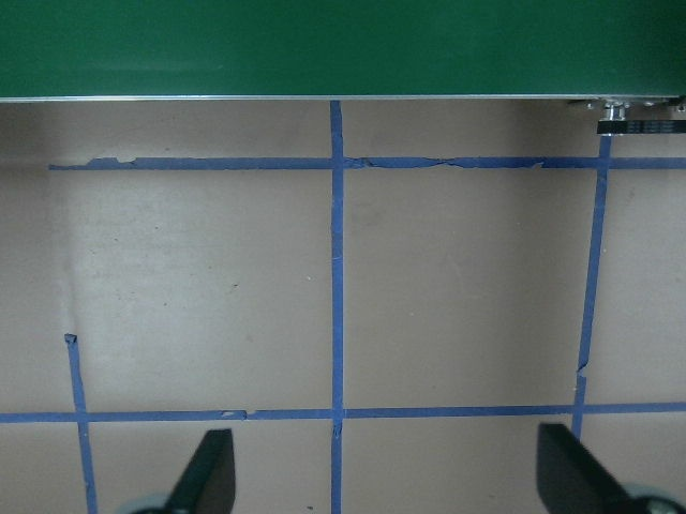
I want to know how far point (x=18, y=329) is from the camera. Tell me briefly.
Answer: In camera coordinates, point (x=18, y=329) has a depth of 47.1 cm.
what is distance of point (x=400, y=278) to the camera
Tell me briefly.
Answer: Point (x=400, y=278) sits 46.6 cm from the camera.
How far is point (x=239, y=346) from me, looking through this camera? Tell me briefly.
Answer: The z-distance from the camera to point (x=239, y=346) is 47.7 cm.
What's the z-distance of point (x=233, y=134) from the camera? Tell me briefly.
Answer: From the viewpoint of this photo, point (x=233, y=134) is 43.8 cm away.
